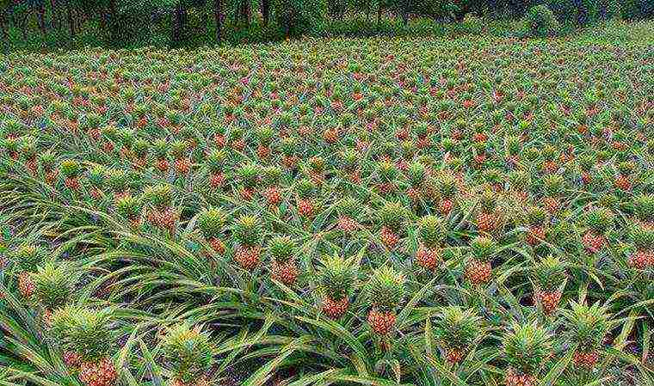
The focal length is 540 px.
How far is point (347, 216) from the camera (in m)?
4.738
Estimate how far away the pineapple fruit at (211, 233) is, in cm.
396.5
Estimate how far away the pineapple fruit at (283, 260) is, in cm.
357.8
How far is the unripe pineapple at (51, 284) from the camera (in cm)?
292.2
